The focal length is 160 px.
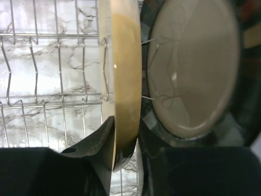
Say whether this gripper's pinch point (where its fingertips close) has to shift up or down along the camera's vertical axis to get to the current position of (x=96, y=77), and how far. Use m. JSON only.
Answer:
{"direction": "up", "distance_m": 0.057}

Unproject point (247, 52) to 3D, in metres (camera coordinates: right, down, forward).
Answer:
(0.073, -0.029, 0.100)

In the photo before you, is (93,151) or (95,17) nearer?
(93,151)

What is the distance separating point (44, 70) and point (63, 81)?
0.110 ft

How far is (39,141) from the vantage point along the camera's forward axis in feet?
0.934

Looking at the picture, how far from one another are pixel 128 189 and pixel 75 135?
0.157 metres

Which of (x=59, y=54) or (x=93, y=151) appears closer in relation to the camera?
(x=93, y=151)

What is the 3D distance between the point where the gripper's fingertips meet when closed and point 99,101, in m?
0.153

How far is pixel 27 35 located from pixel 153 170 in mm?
299

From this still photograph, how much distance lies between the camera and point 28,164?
0.033 m

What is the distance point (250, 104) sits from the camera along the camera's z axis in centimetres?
9.9

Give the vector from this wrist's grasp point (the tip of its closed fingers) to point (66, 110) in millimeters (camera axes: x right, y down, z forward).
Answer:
(-110, 1, 136)

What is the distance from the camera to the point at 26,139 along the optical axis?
0.280 meters

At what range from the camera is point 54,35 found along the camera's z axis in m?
0.264

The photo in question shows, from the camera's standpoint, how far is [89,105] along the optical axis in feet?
0.954

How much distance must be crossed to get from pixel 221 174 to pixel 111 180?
33.1 centimetres

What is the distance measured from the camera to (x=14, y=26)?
0.828 feet

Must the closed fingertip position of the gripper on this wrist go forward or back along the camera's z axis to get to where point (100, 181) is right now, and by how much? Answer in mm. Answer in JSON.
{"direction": "back", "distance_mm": 66}

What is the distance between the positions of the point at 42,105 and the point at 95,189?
0.813ft

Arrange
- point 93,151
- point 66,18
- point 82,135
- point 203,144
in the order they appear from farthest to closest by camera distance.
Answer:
point 82,135 > point 66,18 > point 203,144 > point 93,151

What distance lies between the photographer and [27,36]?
25.8cm

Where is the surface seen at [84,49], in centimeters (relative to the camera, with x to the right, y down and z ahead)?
(-8.2, -8.5, 27.5)

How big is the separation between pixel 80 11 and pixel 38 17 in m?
0.068

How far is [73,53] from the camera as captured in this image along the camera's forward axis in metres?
0.273

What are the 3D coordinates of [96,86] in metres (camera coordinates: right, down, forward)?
(-0.063, -0.022, 0.288)

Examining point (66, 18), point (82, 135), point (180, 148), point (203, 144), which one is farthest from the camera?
point (82, 135)
